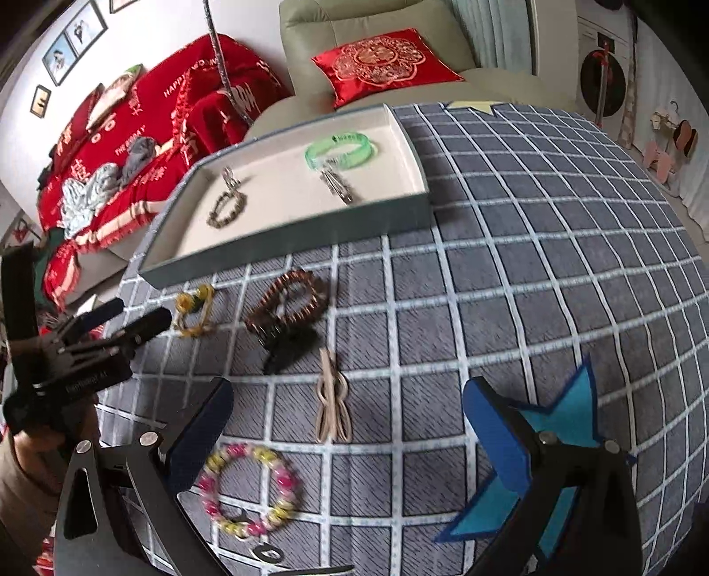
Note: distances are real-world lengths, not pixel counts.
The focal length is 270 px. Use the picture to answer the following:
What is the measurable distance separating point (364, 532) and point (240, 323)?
16.7 cm

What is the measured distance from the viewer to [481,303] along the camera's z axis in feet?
0.515

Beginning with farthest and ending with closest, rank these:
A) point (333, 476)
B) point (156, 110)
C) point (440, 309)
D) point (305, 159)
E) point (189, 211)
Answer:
point (156, 110) > point (189, 211) > point (305, 159) > point (440, 309) > point (333, 476)

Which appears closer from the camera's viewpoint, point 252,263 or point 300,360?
point 300,360

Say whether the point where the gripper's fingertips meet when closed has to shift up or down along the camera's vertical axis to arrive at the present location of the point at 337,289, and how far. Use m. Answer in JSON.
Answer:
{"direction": "up", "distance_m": 0.045}

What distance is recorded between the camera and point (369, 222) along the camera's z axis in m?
0.191

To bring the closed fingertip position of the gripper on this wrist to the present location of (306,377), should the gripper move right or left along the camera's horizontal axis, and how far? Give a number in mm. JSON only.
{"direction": "left", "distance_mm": 26}

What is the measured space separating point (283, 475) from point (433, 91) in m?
0.842

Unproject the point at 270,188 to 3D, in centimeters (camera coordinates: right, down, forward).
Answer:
(-8.7, -12.9, 28.1)

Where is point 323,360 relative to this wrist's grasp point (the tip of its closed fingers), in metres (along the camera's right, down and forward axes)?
(-0.015, -0.002, 0.029)

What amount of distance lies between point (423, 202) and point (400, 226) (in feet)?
0.089

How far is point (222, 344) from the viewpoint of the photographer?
0.633ft

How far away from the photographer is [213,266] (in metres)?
0.227

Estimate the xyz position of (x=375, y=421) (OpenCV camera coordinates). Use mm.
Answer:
(16, 65, 139)

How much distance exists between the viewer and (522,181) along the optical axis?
20.1cm

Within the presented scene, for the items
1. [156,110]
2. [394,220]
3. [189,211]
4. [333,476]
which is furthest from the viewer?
[156,110]

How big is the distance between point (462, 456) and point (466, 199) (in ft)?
0.637

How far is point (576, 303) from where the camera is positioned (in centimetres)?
13.6

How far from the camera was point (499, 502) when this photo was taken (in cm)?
9.7

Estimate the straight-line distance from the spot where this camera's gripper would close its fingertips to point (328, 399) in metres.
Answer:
0.031

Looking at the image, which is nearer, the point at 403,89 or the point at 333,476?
the point at 333,476

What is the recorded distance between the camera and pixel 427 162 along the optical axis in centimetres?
24.3

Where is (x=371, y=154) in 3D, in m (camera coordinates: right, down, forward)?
(0.027, -0.163, 0.268)

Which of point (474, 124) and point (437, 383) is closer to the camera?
point (437, 383)

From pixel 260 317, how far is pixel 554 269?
213 mm

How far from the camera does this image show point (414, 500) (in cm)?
11.1

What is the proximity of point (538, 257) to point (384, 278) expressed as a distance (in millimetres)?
117
